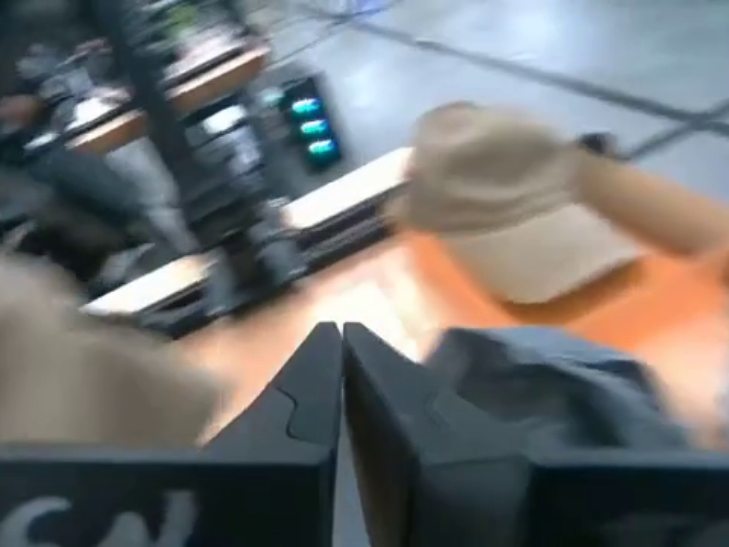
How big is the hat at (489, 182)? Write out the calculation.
Actual size ≈ 21.3 cm
Endpoints: (417, 121), (598, 275)
Size in pixels = √((598 − 417)² + (275 − 121)²) = 238 px
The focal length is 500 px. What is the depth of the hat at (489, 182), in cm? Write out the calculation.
Depth = focal length × actual size / size in pixels = 500 × 21.3 / 238 = 44.7 cm
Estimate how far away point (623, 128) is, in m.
2.00
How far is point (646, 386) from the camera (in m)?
0.26
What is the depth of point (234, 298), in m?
0.61
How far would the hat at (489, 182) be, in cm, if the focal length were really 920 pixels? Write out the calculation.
Depth = focal length × actual size / size in pixels = 920 × 21.3 / 238 = 82.3 cm
